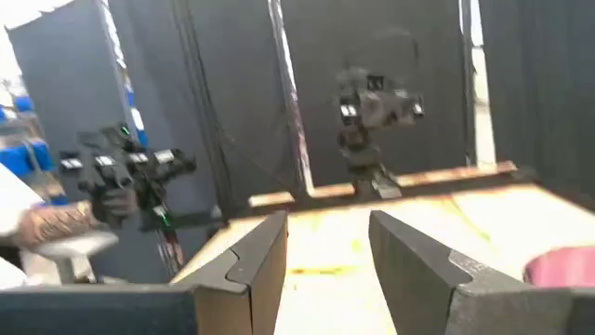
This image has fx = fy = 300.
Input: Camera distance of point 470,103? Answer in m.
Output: around 1.37 meters
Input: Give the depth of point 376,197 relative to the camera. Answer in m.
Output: around 0.73 meters
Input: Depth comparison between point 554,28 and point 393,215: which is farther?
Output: point 554,28
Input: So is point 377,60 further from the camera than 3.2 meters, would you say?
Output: no
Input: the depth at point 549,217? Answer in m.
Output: around 0.51 meters
